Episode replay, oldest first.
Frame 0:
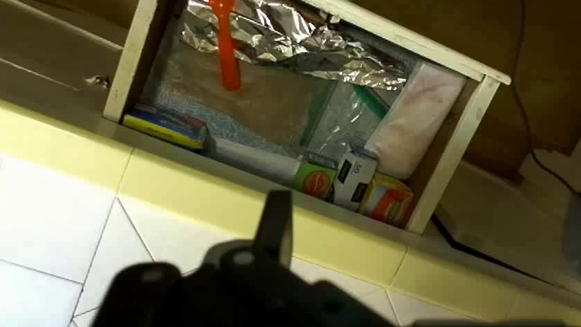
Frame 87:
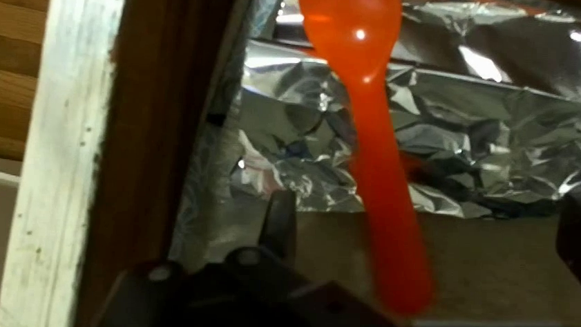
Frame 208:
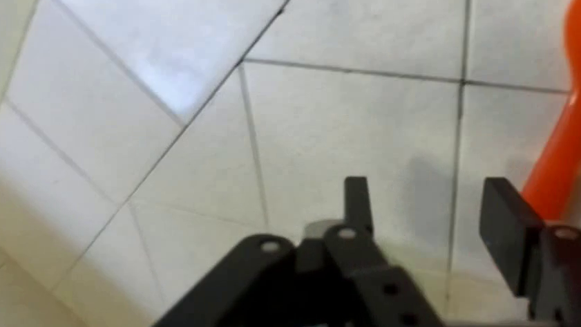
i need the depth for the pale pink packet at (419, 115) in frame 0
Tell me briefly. Maybe 677 millimetres.
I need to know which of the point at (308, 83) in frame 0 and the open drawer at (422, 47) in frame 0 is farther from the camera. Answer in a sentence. The point at (308, 83) in frame 0 is the more distant one.
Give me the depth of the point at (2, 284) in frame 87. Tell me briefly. Close to 143 millimetres.
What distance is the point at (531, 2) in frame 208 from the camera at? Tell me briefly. Around 175 millimetres.
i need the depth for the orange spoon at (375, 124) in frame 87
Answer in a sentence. The orange spoon at (375, 124) in frame 87 sits about 178 millimetres away.
